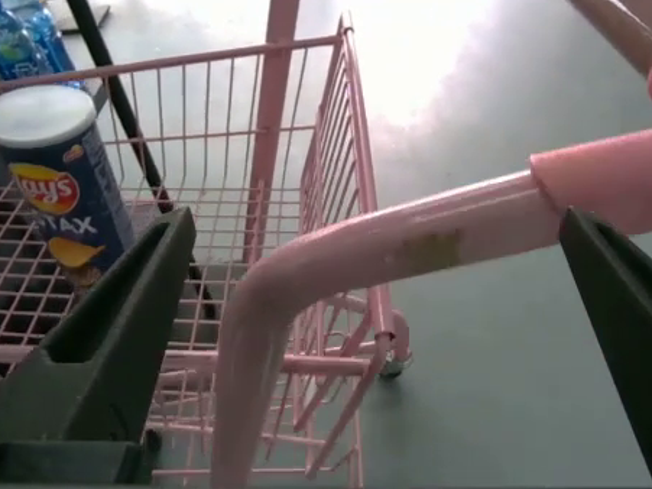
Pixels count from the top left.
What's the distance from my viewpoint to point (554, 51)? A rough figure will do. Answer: 199 cm
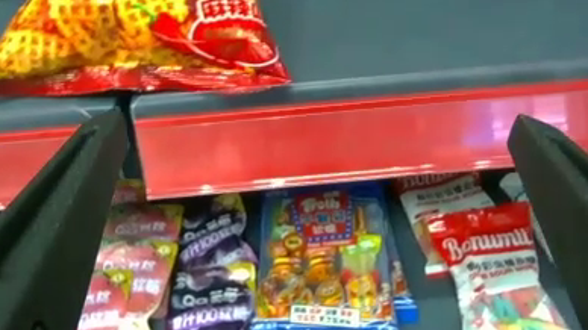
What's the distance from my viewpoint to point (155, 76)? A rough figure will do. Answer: 23 cm
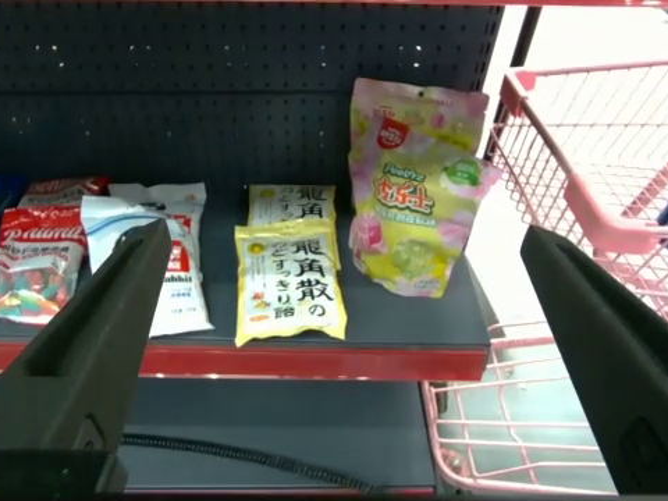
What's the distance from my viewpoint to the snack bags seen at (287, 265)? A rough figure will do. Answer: 56 cm
